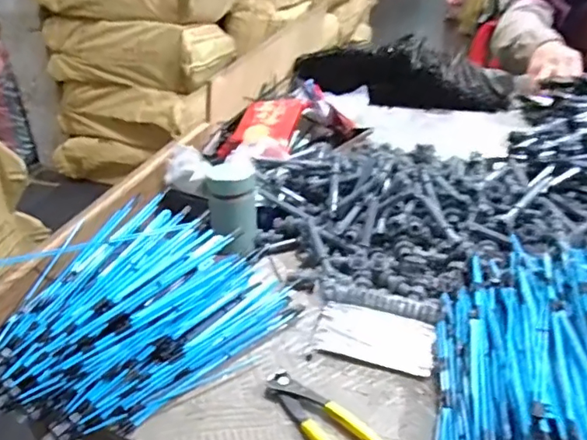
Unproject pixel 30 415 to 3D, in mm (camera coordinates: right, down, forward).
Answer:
(-251, 187, 447)

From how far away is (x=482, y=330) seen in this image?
0.54 metres

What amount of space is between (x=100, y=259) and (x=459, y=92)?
2.688 ft

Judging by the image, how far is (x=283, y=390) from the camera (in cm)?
51.3

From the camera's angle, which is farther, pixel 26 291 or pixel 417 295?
pixel 417 295

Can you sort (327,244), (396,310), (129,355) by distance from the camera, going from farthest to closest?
(327,244)
(396,310)
(129,355)

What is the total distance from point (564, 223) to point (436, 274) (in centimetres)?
17.3

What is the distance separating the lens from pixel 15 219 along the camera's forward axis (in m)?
1.67

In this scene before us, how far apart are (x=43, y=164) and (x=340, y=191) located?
2.18m

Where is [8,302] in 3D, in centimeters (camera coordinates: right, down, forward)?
(-30.6, 8.7, 51.0)

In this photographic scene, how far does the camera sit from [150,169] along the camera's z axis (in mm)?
748

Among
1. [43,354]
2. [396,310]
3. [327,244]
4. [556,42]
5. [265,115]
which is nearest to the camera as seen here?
[43,354]

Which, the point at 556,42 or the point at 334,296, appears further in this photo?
the point at 556,42

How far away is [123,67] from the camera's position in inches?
82.69

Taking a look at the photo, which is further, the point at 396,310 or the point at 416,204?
the point at 416,204

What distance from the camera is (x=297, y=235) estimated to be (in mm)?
734

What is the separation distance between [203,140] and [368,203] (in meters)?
0.31

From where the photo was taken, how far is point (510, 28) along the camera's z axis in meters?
1.22

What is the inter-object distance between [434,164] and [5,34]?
6.965ft

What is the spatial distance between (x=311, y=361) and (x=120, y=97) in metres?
1.80

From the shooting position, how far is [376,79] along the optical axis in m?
1.12

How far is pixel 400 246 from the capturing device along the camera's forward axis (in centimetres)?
69.3

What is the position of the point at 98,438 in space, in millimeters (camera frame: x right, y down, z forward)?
(-186, 209, 454)
